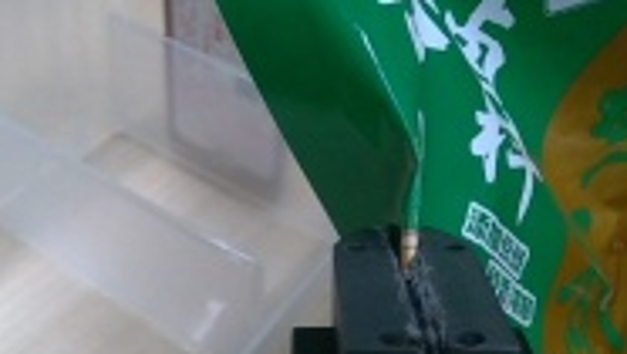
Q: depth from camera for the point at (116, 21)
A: 0.305 m
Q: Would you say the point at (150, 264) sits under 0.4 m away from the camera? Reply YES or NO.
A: YES
